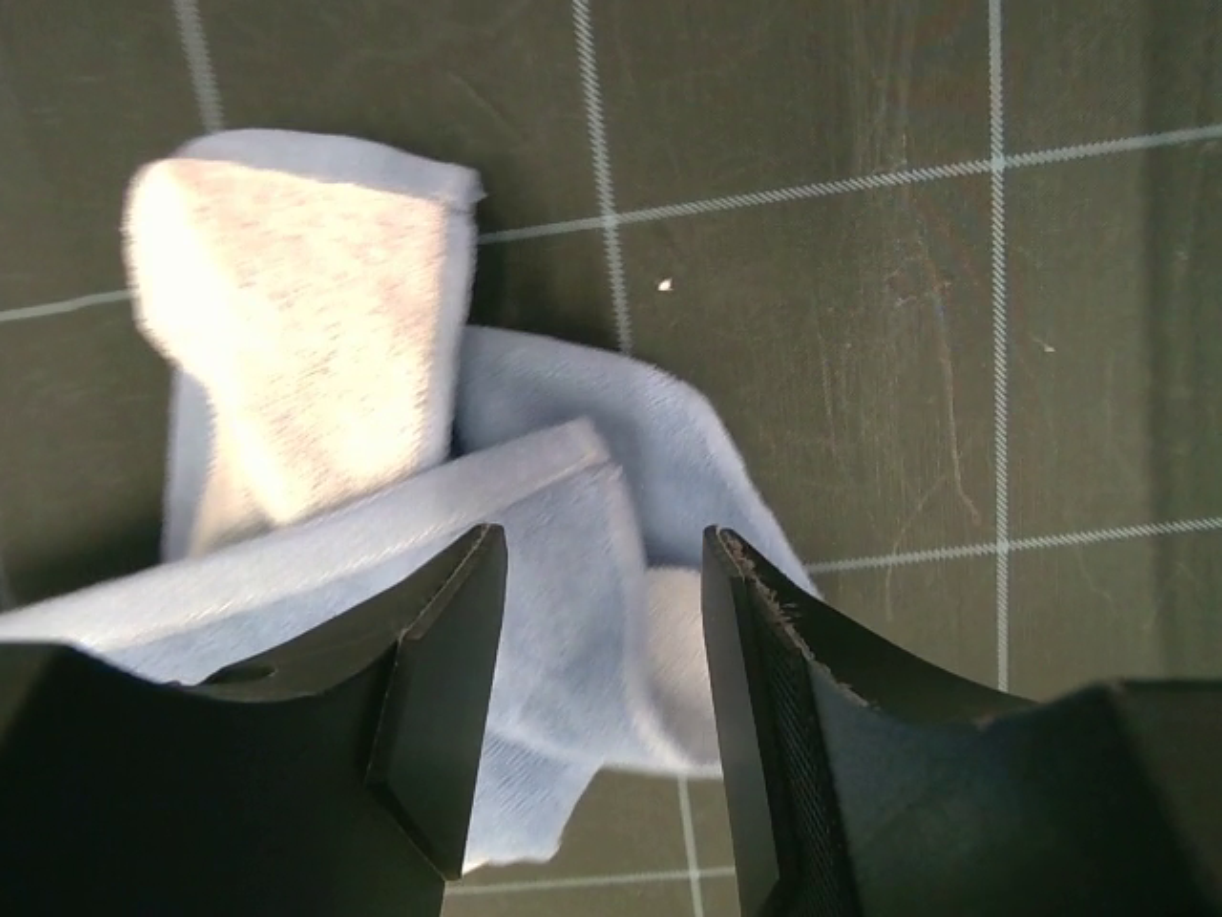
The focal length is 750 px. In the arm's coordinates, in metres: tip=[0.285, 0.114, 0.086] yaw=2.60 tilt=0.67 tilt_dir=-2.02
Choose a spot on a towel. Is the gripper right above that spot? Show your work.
Towel: at (306, 323)
Where the gripper would land: (614, 498)
Gap right in the image ≈ -0.072 m
Gap up in the image ≈ 0.043 m
Image right, in the arm's axes = (cos(yaw), sin(yaw)) = (cos(2.60), sin(2.60)) = (-0.857, 0.516)
Image up, in the arm's axes = (-sin(yaw), cos(yaw)) = (-0.516, -0.857)
Move = gap right * image right + gap up * image up = -0.072 * (-0.857, 0.516) + 0.043 * (-0.516, -0.857) = (0.040, -0.074) m
Goal = tip + move = (0.285, 0.114) + (0.040, -0.074) = (0.325, 0.040) m
Length of the move = sqrt(0.040^2 + (-0.074)^2) = 0.084 m
Lined up (within 0.02 m)? 0.084 >= 0.02, so no
